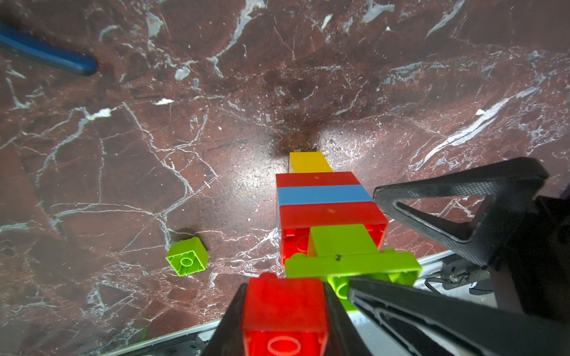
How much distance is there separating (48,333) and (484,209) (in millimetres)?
530

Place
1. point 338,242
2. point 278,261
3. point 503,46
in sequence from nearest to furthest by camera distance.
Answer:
1. point 338,242
2. point 503,46
3. point 278,261

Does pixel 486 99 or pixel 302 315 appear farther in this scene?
pixel 486 99

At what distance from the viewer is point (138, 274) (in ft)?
0.836

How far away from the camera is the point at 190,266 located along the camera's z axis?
231 mm

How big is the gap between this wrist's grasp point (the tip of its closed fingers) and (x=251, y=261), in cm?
18.5

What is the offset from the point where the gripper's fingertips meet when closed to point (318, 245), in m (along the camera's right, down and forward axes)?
(0.017, -0.018, 0.007)

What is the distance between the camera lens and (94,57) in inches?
5.82

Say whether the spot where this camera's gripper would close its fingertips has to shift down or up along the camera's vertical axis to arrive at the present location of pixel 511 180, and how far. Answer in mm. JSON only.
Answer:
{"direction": "up", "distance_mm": 49}

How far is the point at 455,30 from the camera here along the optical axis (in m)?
0.166

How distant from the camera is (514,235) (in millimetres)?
116

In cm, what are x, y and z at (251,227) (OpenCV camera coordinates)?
(-4.0, 5.6, 23.9)

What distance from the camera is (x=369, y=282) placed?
0.288 ft

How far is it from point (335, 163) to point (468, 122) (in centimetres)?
14.3

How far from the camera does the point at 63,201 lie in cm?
19.8

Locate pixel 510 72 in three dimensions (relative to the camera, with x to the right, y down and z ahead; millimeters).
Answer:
(212, -93, 187)

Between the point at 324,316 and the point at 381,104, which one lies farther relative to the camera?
the point at 381,104

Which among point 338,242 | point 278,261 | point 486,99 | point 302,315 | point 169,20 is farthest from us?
point 278,261

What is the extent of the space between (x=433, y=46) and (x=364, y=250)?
17.8cm

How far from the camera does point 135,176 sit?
194 millimetres

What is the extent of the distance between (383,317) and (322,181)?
8.4cm

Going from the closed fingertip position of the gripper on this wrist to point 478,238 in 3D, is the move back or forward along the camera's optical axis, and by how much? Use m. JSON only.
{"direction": "forward", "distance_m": 0.031}

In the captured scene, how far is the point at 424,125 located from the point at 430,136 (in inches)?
0.63

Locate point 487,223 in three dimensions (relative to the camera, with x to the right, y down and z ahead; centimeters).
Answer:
(12.2, 2.6, 12.0)

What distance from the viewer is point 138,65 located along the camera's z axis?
0.153 meters

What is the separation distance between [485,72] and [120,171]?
13.92 inches
